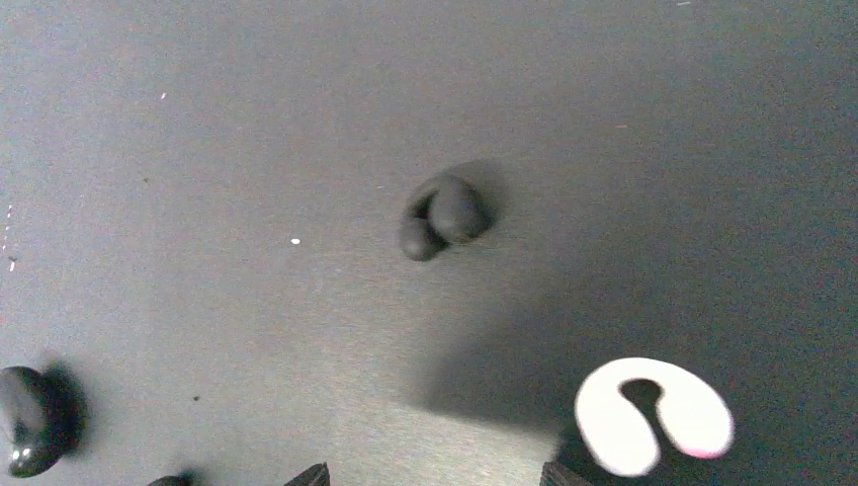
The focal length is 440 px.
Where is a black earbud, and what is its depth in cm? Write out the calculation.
Location: (445, 218)
Opposite edges: (399, 234), (479, 196)
Span in pixels = sqrt((479 - 399)**2 + (234 - 196)**2) = 89 px
True span ~ 2.5 cm
Distance from the camera = focal length * true span / span in pixels = 440 * 2.5 / 89 = 12.4 cm
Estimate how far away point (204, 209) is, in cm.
18.7
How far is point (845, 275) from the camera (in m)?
0.086
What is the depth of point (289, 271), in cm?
15.9
